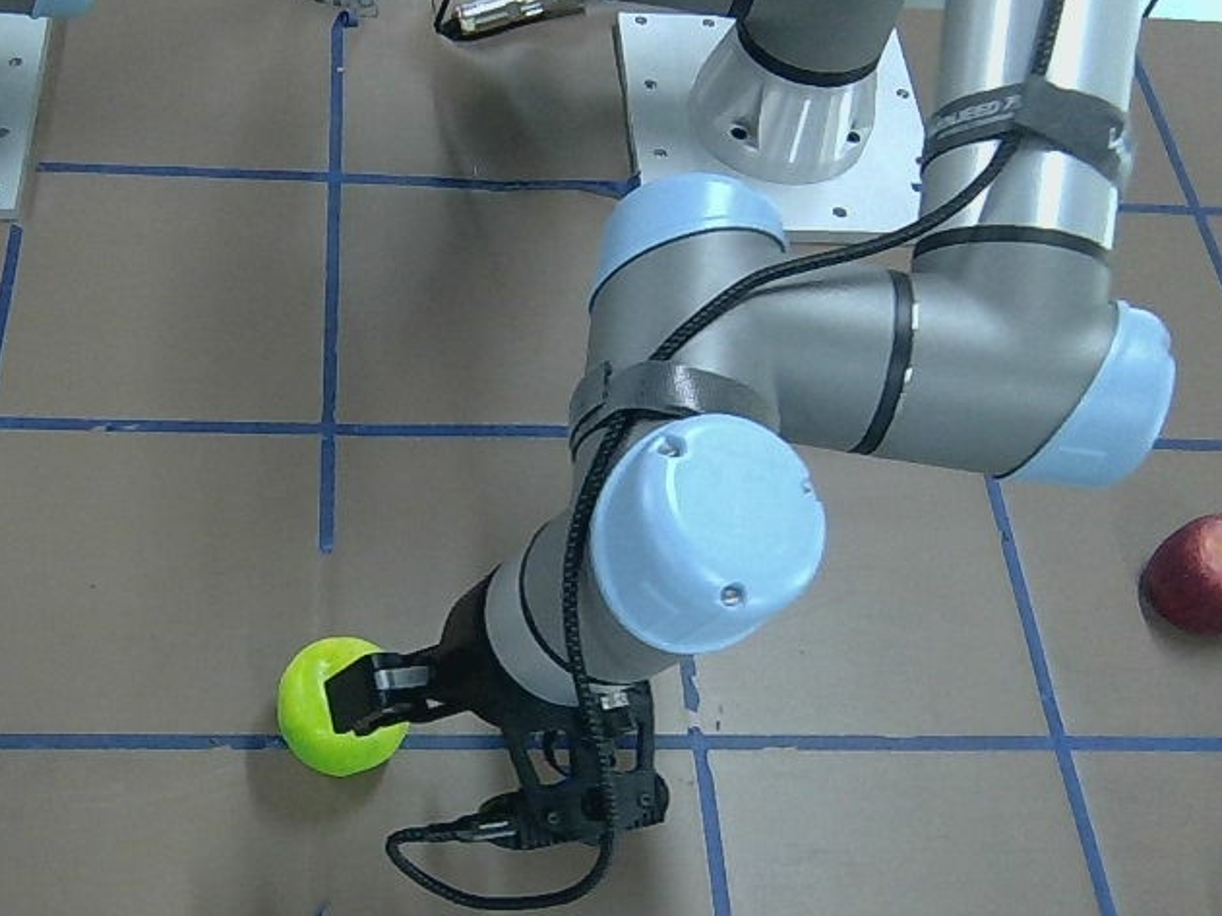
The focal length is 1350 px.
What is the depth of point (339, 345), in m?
1.01
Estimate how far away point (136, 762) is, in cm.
83.8
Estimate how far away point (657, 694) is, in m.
0.88
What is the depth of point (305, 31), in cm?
116.2
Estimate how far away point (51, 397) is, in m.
0.98
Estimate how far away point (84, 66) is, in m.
1.15
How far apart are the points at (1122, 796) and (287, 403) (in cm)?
61.8
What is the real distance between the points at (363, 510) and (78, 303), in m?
0.28
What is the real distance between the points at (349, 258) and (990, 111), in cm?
59.5
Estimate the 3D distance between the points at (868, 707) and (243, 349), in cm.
50.8
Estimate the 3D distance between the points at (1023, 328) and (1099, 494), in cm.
53.8
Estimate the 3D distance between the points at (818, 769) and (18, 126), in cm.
79.0
